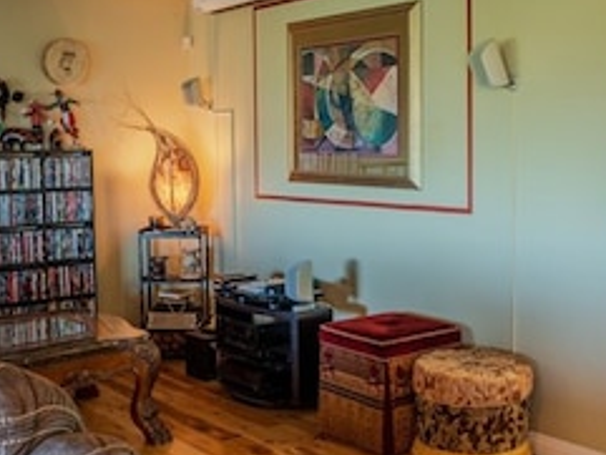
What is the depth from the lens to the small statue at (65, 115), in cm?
532.0
